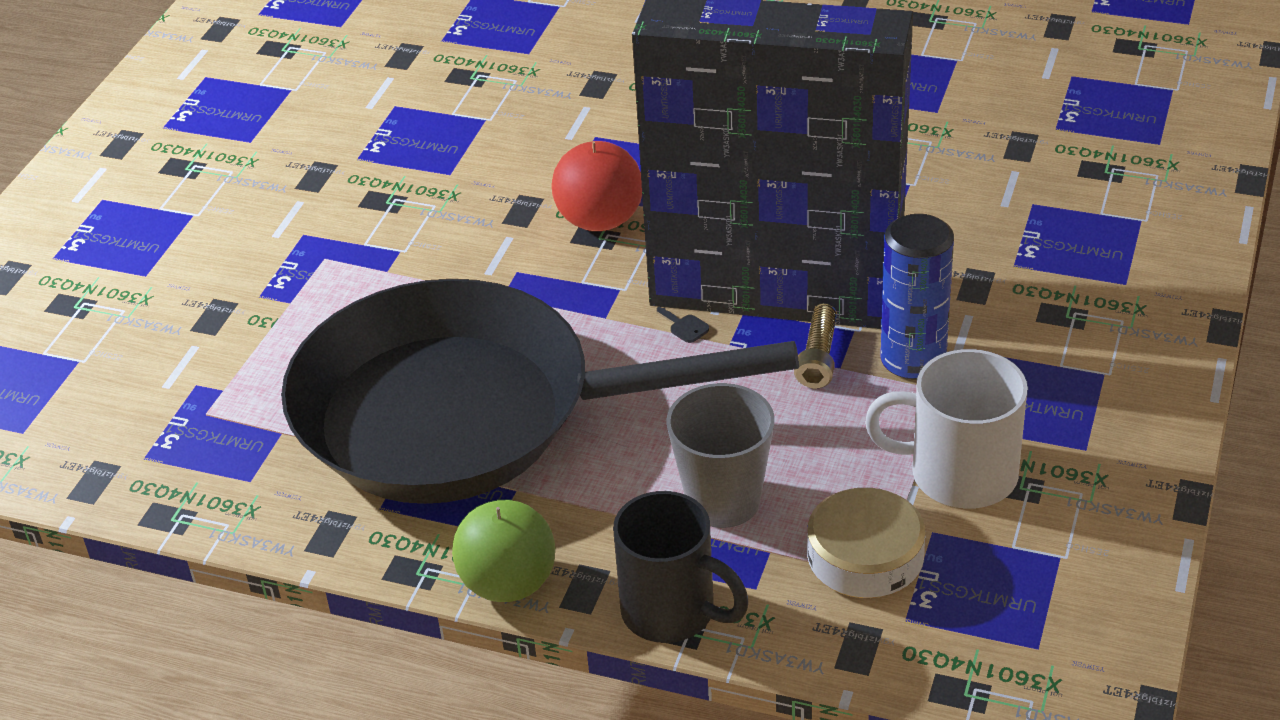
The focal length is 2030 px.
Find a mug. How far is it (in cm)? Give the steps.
Location: (956, 445)
Endpoints: (913, 475), (1019, 369)
Size in the image = √((1019 − 913)² + (475 − 369)²) = 150 px
Real size ≈ 11.3 cm
Depth = focal length × real size ÷ size in the image = 2030 × 11.3 ÷ 150 = 152.9 cm
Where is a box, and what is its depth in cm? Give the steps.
Location: (771, 154)
Endpoints: (640, 156), (906, 168)
Size in the image = √((906 − 640)² + (168 − 156)²) = 266 px
Real size ≈ 21.1 cm
Depth = focal length × real size ÷ size in the image = 2030 × 21.1 ÷ 266 = 161.0 cm
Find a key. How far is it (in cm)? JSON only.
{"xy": [685, 326], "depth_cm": 169.3}
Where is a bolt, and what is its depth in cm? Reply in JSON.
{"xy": [818, 349], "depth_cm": 162.2}
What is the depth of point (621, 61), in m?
1.999
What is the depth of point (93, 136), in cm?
195.2
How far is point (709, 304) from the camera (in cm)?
170.6
